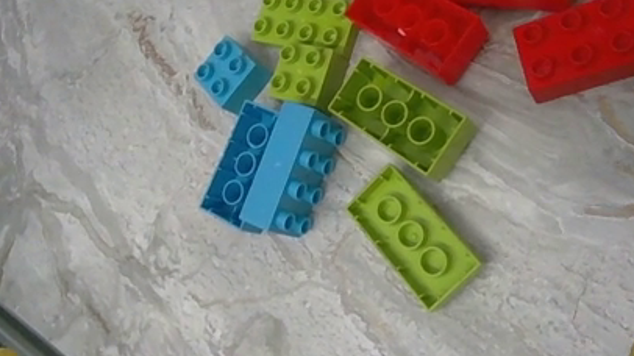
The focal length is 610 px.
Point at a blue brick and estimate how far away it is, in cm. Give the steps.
Location: (297, 160)
Endpoints: (272, 229), (317, 111)
Apparent size = sqrt((317 - 272)^2 + (229 - 111)^2) = 126 px
Actual size ≈ 6.1 cm
Depth = focal length * actual size / apparent size = 610 * 6.1 / 126 = 29.5 cm
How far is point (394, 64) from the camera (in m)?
0.316
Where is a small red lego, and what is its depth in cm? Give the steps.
Location: (631, 32)
Endpoints: (589, 2), (615, 80)
Apparent size = sqrt((615 - 589)^2 + (80 - 2)^2) = 82 px
Actual size ≈ 3.5 cm
Depth = focal length * actual size / apparent size = 610 * 3.5 / 82 = 26.0 cm
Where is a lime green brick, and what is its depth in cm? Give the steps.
Location: (430, 256)
Endpoints: (366, 187), (457, 288)
Apparent size = sqrt((457 - 366)^2 + (288 - 187)^2) = 136 px
Actual size ≈ 6.4 cm
Depth = focal length * actual size / apparent size = 610 * 6.4 / 136 = 28.7 cm
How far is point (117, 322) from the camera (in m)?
0.365
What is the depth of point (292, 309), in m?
0.311
